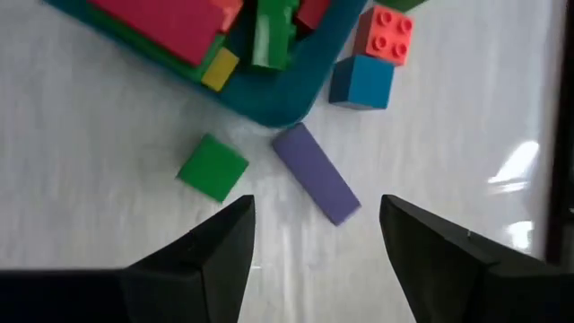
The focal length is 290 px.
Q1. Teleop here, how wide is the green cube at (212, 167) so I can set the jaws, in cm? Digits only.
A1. 3.0

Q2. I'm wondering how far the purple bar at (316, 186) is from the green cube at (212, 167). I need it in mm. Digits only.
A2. 77

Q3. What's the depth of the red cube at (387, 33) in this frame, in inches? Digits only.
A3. 7.9

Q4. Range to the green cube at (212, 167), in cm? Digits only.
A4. 17.0

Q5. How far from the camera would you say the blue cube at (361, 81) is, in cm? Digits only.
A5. 19.0

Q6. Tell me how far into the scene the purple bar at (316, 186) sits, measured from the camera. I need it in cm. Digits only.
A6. 21.0

